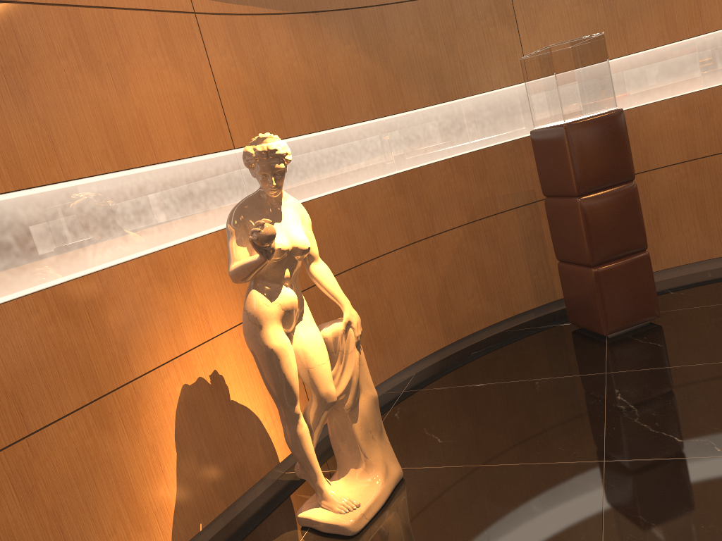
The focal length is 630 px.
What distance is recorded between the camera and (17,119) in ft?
8.27

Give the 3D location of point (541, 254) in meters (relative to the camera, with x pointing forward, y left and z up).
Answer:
(5.02, -1.45, 0.13)

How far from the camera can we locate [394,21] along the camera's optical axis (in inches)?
174

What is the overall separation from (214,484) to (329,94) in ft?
8.17

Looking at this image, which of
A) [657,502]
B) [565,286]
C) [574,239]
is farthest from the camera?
[565,286]

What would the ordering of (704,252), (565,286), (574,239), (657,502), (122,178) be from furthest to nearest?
(704,252), (565,286), (574,239), (122,178), (657,502)

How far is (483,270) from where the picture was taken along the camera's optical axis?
4.86m

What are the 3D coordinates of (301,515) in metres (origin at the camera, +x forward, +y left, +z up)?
(2.99, 0.28, -1.17)

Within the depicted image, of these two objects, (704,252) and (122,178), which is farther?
(704,252)

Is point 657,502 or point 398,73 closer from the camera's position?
point 657,502

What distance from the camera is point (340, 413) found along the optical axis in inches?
122

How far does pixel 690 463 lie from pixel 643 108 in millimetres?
3160

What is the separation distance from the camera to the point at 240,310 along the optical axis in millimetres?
3403

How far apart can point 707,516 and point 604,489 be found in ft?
1.37

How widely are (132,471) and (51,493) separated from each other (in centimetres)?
37

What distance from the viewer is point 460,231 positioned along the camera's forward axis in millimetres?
4747

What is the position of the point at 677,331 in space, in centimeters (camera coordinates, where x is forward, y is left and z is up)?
(413, -209, -40)

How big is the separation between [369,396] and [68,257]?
151 centimetres

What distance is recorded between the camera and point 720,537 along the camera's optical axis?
7.39ft

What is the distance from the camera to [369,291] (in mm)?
4278

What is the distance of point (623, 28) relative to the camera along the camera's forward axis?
4.82 m

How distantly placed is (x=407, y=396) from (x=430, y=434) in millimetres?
625

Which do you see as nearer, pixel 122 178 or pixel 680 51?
pixel 122 178
